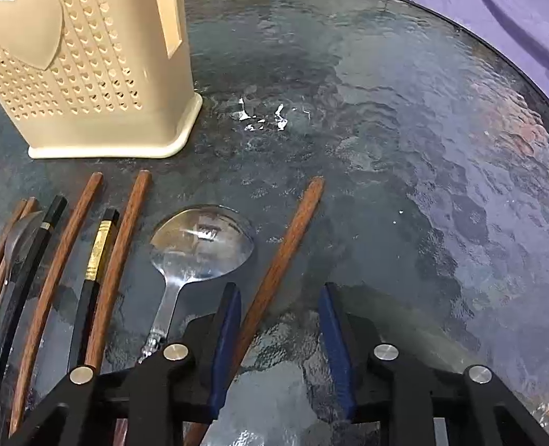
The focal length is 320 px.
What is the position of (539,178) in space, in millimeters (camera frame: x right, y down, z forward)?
(192, -30, 172)

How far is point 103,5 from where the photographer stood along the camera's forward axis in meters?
0.098

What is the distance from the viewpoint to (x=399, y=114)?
202 mm

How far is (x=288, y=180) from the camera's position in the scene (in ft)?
0.557

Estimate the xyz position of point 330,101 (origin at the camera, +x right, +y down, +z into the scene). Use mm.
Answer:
(39, -85, 210)

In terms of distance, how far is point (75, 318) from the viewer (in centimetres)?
12.7

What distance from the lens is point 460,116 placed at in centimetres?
20.4

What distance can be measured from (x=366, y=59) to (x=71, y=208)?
25.6 centimetres

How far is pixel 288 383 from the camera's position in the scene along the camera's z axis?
11.5 centimetres

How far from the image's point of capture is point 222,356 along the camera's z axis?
0.082m

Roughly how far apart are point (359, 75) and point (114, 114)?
18.3 cm

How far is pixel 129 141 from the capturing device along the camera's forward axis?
6.85 inches

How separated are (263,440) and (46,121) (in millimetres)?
213

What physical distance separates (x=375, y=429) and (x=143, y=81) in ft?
0.613

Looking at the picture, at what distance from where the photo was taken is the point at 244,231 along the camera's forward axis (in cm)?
14.9

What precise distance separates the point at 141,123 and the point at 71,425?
0.154m

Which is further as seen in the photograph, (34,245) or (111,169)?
(111,169)

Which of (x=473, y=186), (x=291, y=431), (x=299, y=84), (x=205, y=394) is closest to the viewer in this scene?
(x=205, y=394)

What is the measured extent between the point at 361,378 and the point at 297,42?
0.918 ft

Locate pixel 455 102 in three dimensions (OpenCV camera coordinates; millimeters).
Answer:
(146, -96, 215)

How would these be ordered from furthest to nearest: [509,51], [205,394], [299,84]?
[509,51] > [299,84] > [205,394]

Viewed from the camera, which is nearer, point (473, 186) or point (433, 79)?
point (473, 186)

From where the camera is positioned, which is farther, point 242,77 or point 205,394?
point 242,77
